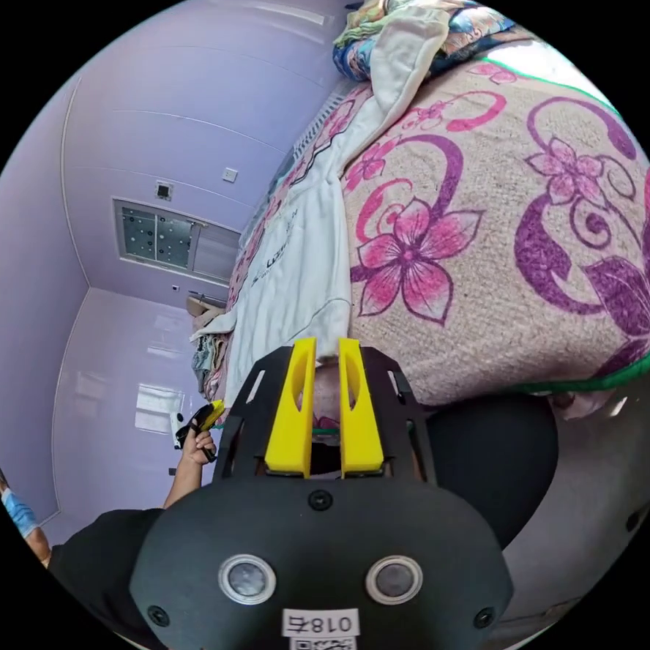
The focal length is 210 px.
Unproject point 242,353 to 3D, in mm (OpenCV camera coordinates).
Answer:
(-213, 72, 502)

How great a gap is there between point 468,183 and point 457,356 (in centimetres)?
13.9

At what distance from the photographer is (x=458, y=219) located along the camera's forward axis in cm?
12.8

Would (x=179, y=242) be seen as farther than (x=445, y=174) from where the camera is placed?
Yes

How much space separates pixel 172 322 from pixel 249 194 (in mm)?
2006

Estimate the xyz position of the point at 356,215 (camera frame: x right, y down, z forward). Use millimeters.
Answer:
(41, -142, 247)

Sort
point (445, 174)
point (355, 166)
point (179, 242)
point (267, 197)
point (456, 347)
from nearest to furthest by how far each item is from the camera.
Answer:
1. point (456, 347)
2. point (445, 174)
3. point (355, 166)
4. point (267, 197)
5. point (179, 242)

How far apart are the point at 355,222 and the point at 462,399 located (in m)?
0.230

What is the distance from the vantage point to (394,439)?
2.44 inches

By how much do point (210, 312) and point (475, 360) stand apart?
2658mm

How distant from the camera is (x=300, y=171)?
617mm

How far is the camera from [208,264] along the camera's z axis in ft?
6.395

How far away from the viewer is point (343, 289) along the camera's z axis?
0.208 m

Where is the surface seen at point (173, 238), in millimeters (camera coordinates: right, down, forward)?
(-1441, -855, 1587)

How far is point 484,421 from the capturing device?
94 millimetres

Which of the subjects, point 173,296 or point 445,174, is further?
point 173,296

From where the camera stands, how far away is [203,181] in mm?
1183

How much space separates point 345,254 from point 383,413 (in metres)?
0.197

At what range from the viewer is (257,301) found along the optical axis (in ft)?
1.730

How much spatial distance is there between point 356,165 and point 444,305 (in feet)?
1.028

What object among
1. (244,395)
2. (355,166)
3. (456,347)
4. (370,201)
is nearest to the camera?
(244,395)

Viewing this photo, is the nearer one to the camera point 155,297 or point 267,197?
point 267,197

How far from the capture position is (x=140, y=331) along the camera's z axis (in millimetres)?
2015
